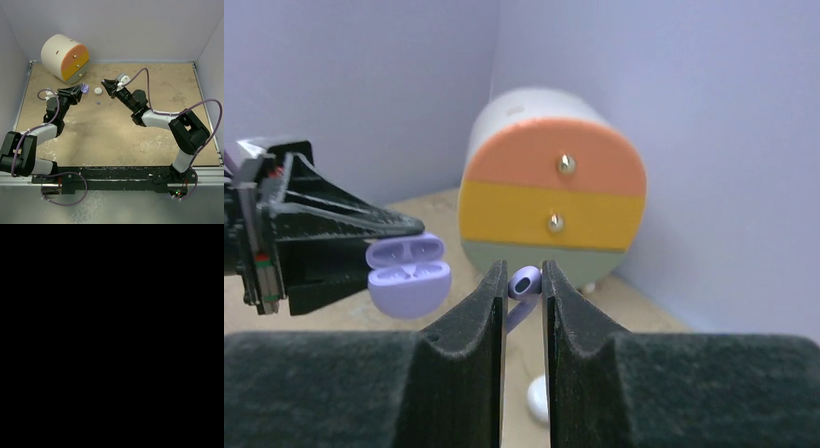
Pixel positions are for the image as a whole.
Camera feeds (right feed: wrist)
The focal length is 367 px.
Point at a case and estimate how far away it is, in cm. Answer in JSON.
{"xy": [407, 272], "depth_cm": 22.2}
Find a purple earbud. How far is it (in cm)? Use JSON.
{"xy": [524, 283], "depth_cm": 14.4}
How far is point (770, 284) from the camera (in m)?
0.453
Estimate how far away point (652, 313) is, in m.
0.533
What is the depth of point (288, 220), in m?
0.193
